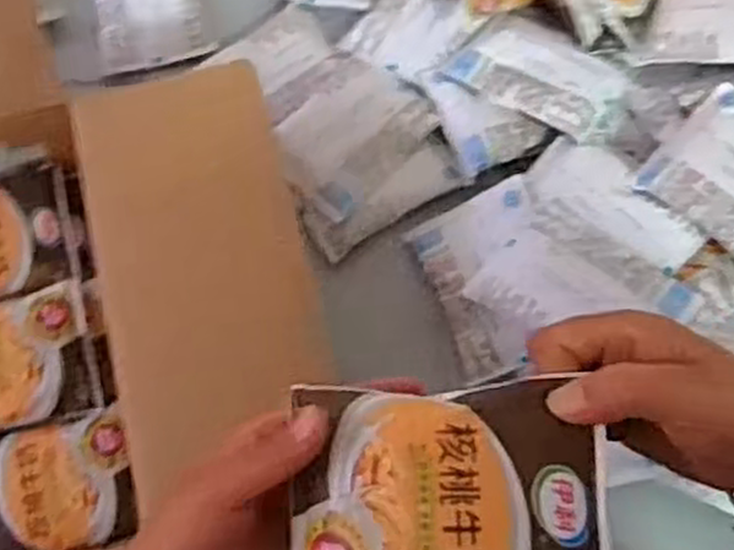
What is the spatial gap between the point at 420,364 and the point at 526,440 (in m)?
0.32

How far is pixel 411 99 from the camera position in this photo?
0.73 metres

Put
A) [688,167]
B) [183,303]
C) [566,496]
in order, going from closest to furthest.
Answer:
1. [566,496]
2. [183,303]
3. [688,167]

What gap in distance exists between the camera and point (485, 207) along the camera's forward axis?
0.69 m

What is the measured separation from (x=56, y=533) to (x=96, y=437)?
0.228 ft

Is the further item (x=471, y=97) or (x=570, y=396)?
(x=471, y=97)

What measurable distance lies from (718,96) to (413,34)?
0.24 metres

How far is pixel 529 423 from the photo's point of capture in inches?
14.60

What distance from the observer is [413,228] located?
0.71 metres

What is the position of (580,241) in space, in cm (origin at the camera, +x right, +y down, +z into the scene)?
(15.1, -2.4, 65.9)

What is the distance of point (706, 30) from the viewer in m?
0.69

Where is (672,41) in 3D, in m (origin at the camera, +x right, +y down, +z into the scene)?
(0.230, -0.178, 0.707)

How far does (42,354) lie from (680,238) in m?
0.47

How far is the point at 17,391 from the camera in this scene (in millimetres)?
608

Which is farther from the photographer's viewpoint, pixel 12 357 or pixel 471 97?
pixel 471 97

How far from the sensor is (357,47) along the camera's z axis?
2.483 ft

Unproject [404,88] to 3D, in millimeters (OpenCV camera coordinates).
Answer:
(30, -151, 735)

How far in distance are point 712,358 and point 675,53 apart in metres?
0.41

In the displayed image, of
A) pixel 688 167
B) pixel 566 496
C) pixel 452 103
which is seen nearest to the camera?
pixel 566 496

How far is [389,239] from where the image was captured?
0.71 meters

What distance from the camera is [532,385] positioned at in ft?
1.23

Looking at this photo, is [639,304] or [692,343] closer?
[692,343]

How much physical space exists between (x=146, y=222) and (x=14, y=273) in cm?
13.9
